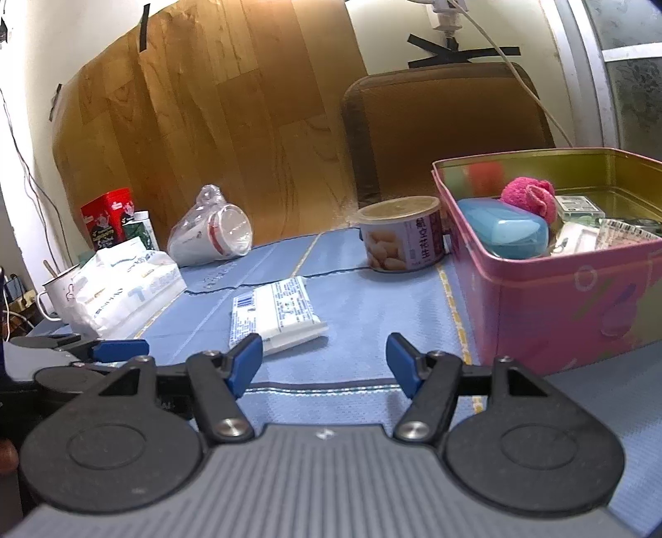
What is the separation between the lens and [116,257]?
335mm

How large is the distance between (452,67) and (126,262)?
1.900ft

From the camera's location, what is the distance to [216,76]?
1.531ft

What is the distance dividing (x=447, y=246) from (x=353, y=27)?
1.352 feet

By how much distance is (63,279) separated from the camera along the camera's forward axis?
1.320 feet

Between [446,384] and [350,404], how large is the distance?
9.4 cm

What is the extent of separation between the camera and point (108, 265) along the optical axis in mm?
319

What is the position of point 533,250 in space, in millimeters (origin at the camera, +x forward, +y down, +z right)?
(188, -12, 155)

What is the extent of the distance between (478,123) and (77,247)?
3.177 feet

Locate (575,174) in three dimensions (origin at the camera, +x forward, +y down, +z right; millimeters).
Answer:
(311, -130, 358)

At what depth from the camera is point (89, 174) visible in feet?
1.840

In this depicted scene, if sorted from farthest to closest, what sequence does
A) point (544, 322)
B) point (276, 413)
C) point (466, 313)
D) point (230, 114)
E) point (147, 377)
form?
point (230, 114)
point (466, 313)
point (276, 413)
point (544, 322)
point (147, 377)

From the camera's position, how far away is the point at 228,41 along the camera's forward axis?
17.14 inches

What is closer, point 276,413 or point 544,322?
point 544,322

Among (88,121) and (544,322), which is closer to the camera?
(544,322)

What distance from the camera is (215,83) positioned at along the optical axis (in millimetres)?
473

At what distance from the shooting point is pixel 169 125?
0.515 metres

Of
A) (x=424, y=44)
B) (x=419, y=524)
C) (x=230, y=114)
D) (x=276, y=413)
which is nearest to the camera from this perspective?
(x=419, y=524)

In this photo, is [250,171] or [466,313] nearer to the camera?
[466,313]

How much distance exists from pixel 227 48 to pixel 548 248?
1.884 feet

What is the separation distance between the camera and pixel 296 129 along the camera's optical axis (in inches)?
19.70

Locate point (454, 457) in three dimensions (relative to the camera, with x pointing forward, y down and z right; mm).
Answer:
(45, 35, 24)

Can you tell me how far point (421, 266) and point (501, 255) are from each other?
0.086 m
